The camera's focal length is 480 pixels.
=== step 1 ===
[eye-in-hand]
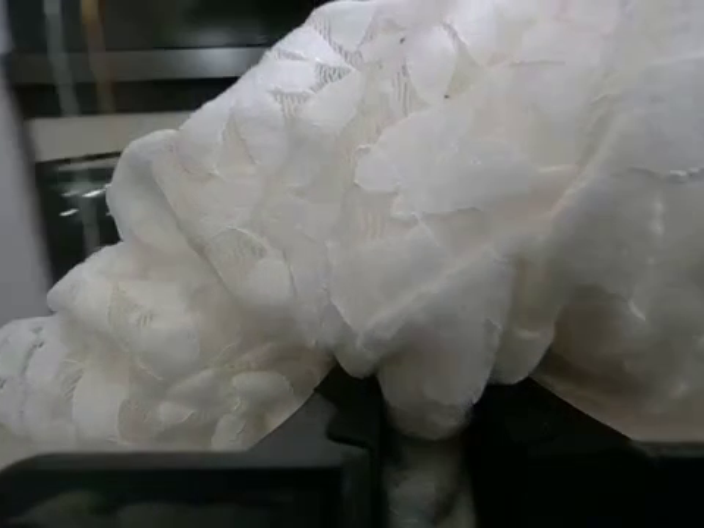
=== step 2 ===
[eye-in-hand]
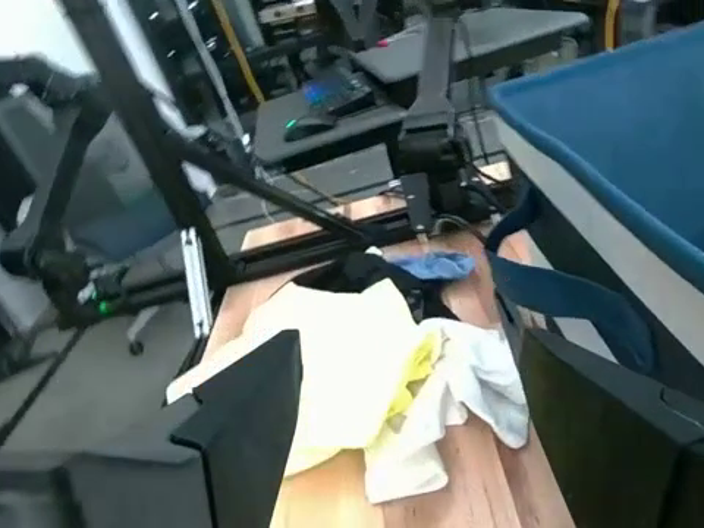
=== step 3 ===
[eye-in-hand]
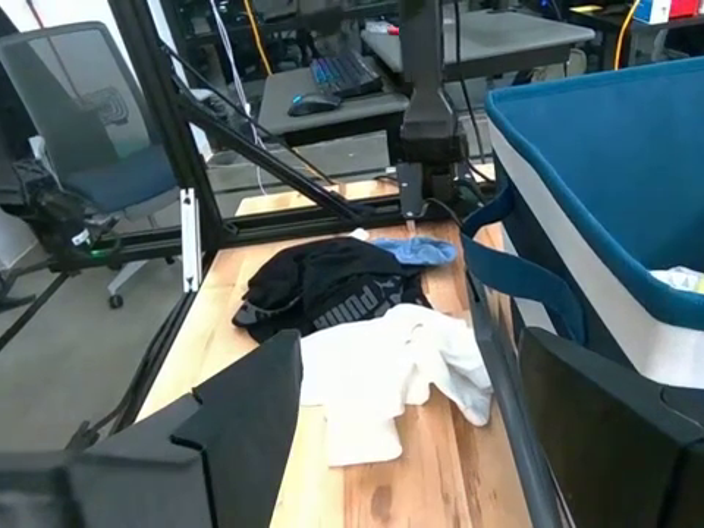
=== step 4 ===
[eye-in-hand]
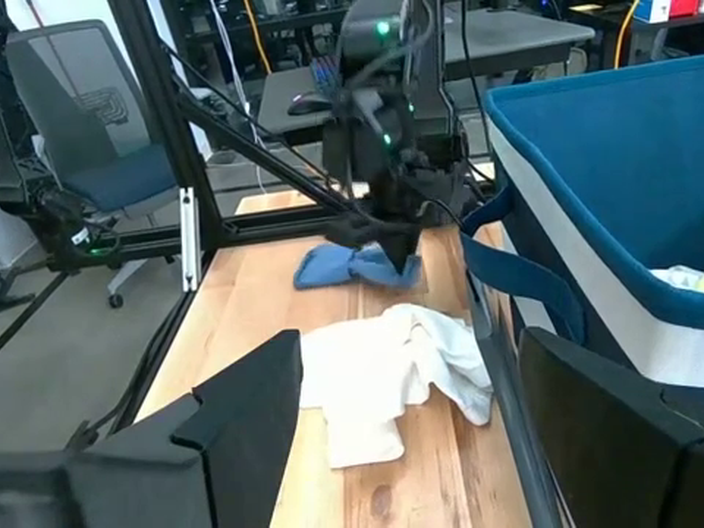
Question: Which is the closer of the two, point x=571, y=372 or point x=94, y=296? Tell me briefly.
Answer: I'd say point x=571, y=372.

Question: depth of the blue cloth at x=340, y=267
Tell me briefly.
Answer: Roughly 66.4cm from the viewpoint.

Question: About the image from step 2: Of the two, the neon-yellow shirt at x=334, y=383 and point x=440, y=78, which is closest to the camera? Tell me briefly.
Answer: That would be the neon-yellow shirt at x=334, y=383.

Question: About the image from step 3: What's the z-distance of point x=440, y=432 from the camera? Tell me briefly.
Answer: That's 41.8cm.

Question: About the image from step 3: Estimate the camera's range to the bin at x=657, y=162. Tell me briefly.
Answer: Roughly 38.3cm.

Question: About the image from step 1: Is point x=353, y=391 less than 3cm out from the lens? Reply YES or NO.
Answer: NO

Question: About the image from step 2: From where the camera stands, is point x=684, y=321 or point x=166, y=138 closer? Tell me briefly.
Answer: point x=684, y=321

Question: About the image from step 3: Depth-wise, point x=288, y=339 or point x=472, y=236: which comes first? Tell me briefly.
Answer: It looks like point x=288, y=339 is nearer.

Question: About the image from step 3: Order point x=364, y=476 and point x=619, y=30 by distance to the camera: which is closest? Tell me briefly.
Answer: Point x=364, y=476 is nearer the lens.

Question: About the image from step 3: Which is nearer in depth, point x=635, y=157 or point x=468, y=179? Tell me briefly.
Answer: Point x=635, y=157 is the nearer one.

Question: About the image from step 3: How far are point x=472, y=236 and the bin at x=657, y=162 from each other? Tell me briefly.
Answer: Around 21.8cm.

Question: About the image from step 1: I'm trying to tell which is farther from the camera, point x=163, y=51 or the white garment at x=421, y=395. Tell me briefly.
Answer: Point x=163, y=51, by depth.

